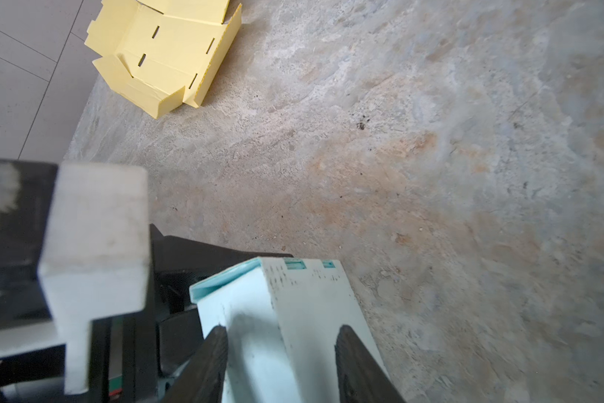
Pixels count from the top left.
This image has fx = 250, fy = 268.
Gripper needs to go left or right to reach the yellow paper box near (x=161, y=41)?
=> I'm going with left.
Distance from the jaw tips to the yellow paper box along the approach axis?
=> 371 mm along the approach axis.
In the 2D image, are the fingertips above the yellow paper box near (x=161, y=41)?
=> No.
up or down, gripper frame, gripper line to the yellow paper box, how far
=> 116 mm up relative to the gripper axis.
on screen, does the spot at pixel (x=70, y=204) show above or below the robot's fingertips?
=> The spot at pixel (x=70, y=204) appears above the robot's fingertips in the 2D image.
